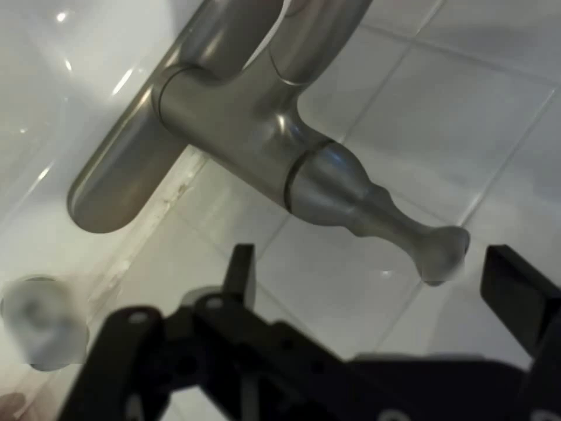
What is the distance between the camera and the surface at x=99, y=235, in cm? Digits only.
37.2
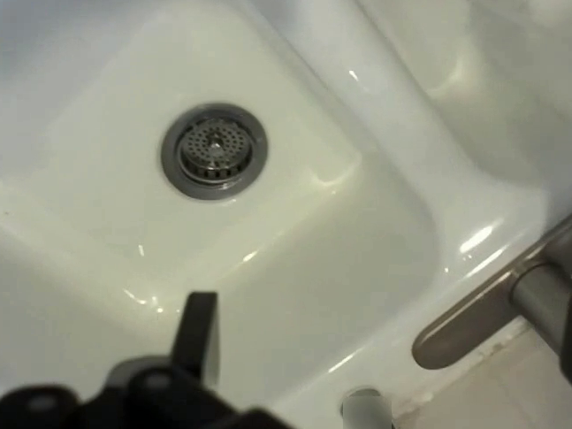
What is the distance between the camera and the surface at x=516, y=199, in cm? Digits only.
58.0
